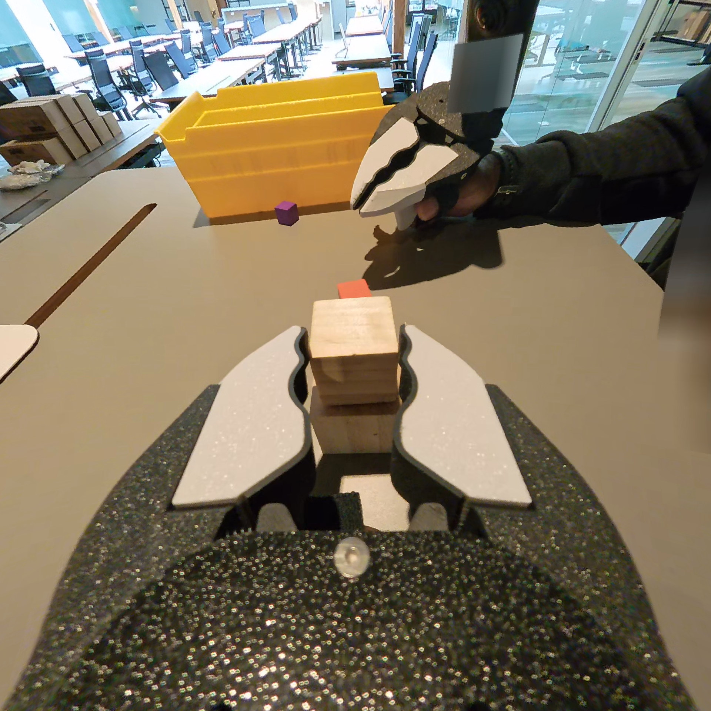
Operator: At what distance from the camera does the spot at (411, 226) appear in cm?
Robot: 36.2
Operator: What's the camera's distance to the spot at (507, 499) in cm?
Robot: 6.3
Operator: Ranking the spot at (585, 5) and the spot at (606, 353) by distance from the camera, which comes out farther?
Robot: spot at (585, 5)
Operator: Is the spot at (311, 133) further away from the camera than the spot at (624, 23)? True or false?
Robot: False
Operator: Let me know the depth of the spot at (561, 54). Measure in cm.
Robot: 298.1
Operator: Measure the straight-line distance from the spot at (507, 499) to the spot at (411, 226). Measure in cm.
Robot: 35.4
